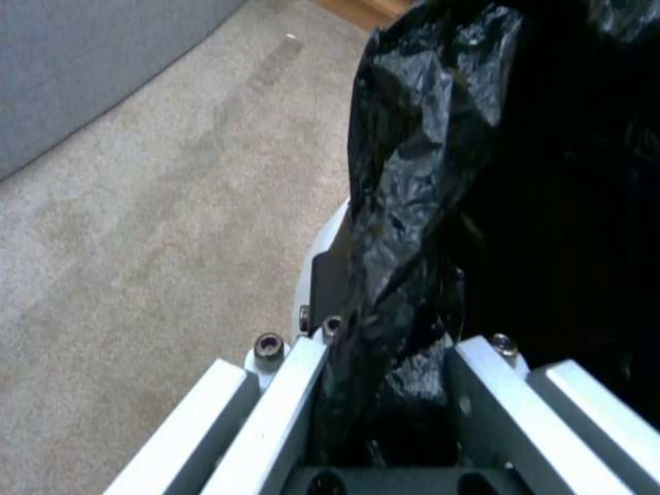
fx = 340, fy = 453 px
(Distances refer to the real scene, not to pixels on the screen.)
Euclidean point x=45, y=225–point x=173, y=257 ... 0.16 meters
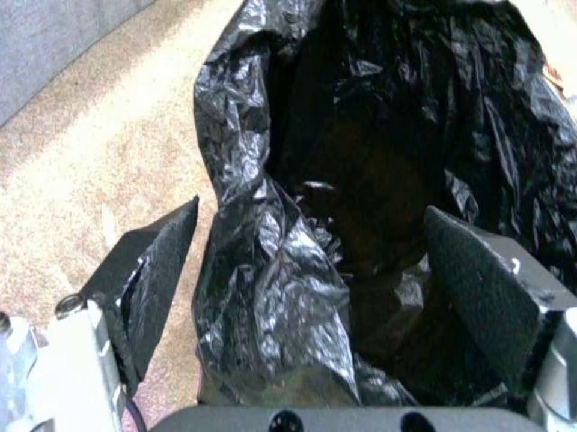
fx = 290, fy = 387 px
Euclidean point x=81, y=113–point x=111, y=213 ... 0.12 meters
